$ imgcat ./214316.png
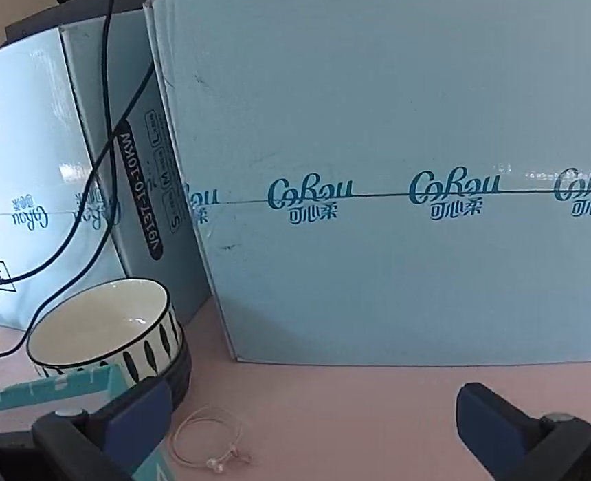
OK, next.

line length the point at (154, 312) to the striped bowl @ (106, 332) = 49 millimeters
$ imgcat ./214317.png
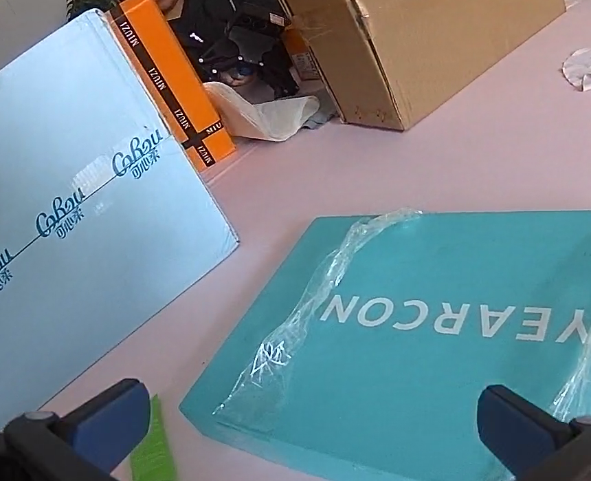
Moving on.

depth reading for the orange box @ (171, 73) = 625 millimeters
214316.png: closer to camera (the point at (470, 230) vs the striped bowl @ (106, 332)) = the point at (470, 230)
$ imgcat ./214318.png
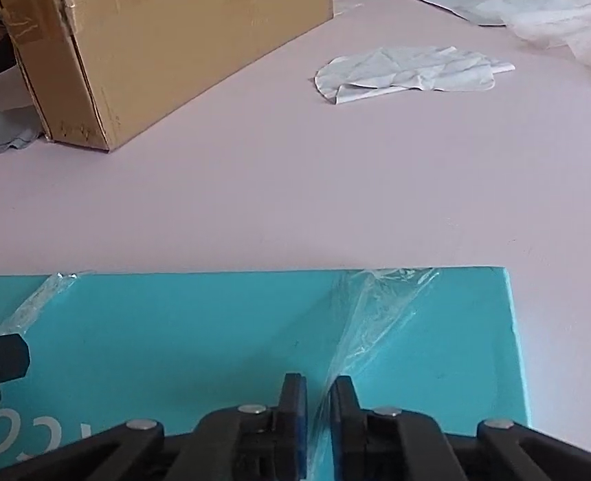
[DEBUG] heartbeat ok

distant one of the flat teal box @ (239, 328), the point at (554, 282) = the point at (554, 282)
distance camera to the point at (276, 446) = 93 millimeters
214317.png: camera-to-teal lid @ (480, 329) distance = 262 millimeters
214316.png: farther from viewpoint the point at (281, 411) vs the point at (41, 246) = the point at (41, 246)
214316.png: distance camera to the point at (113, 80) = 343 millimeters
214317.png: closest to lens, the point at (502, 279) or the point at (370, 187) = the point at (502, 279)
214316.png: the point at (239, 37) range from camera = 276 millimeters
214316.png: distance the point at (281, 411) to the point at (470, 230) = 176 millimeters
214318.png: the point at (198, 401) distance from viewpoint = 159 millimeters
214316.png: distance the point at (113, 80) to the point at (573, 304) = 355 millimeters
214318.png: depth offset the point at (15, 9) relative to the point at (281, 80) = -120 millimeters
